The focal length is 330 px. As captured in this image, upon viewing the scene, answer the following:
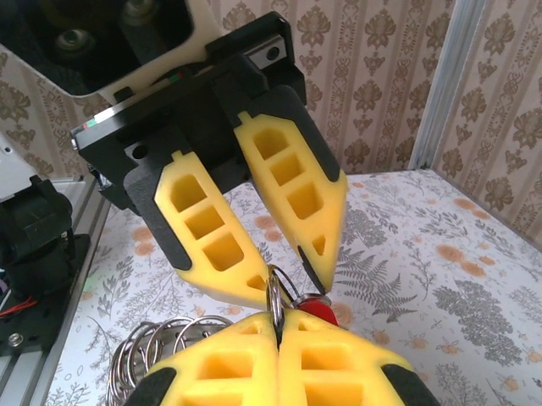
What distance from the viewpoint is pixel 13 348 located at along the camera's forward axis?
1.159 ft

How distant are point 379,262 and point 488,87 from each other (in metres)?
0.45

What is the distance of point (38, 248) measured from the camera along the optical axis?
368 mm

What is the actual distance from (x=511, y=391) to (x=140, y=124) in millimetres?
437

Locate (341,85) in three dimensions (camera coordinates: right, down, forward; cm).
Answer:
(14.8, -25.4, 71.6)

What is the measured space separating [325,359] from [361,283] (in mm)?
417

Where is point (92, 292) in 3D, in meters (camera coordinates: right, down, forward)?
(-0.239, 0.118, 0.433)

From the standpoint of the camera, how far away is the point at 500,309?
43.4cm

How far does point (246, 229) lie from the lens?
56.0 cm

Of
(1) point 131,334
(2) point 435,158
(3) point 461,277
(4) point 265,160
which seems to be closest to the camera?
(4) point 265,160

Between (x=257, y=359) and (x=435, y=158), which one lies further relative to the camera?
(x=435, y=158)

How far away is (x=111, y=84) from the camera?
11.1cm

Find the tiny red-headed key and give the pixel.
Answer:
(315,305)

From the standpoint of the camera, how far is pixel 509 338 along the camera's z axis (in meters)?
0.40

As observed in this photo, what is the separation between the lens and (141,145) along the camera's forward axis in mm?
119

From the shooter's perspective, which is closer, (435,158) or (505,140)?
(505,140)

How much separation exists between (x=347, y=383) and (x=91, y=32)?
10.3 centimetres

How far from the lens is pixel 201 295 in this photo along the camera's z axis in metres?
0.44
